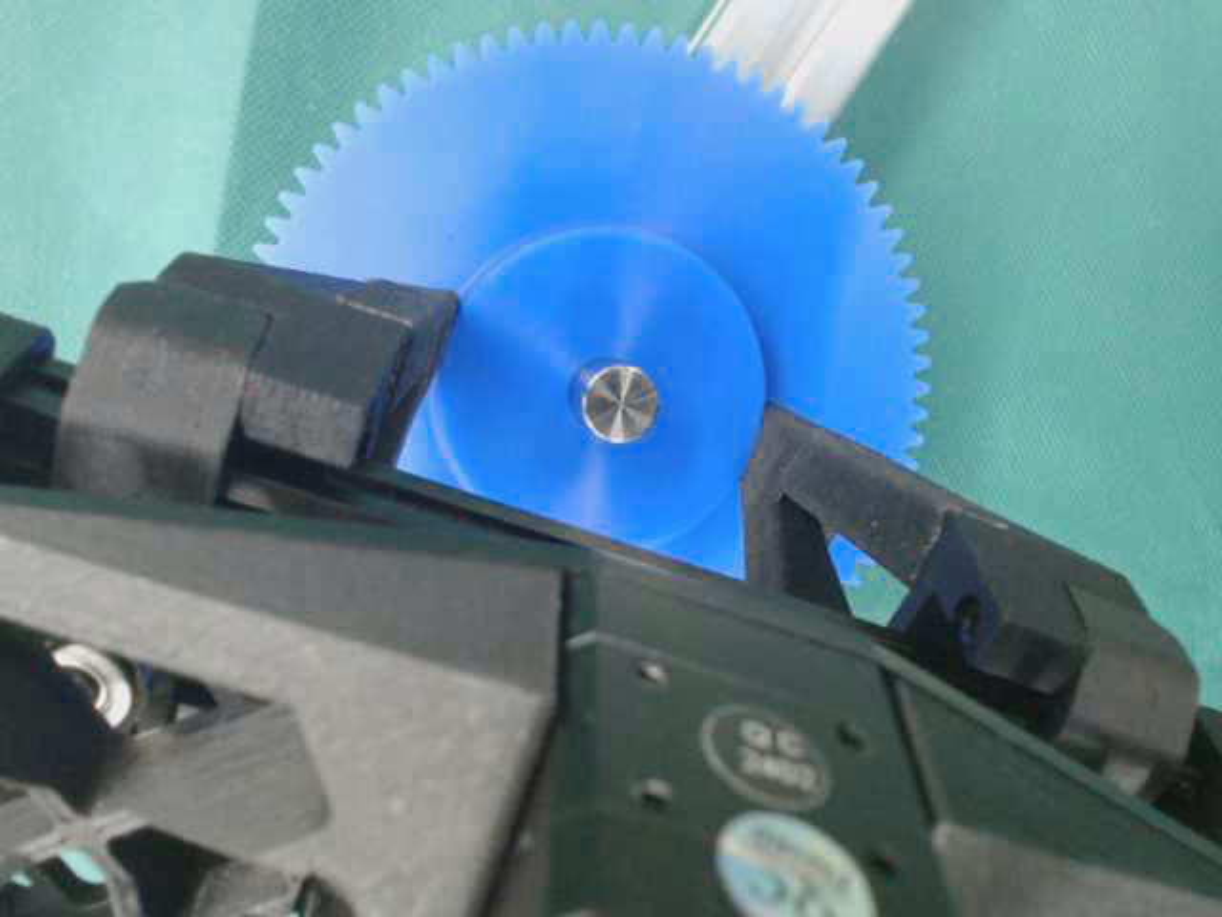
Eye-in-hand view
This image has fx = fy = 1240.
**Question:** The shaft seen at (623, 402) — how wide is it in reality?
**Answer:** 11 millimetres.

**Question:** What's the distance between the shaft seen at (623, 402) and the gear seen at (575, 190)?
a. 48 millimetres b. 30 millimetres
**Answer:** b.

